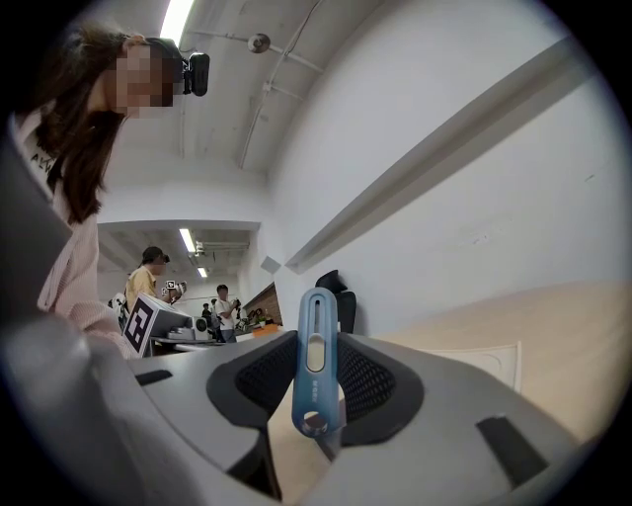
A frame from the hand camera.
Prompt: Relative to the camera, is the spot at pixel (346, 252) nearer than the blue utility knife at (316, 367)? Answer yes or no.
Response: No

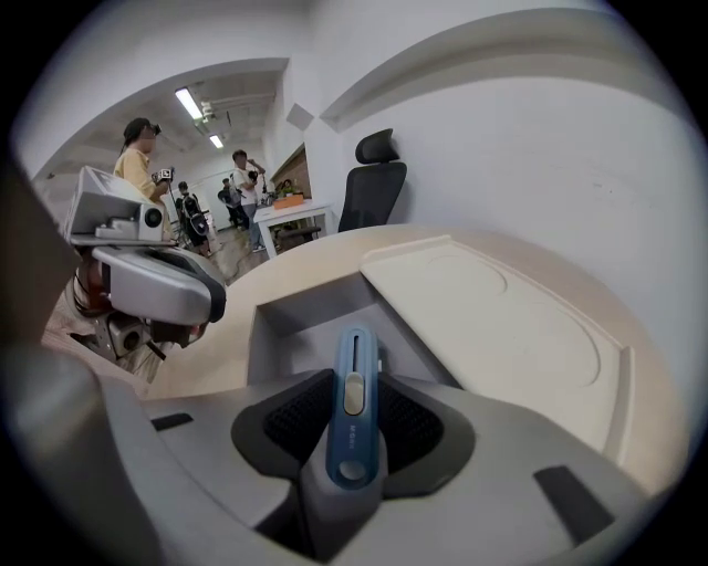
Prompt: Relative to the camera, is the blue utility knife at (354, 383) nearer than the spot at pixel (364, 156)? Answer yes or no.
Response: Yes

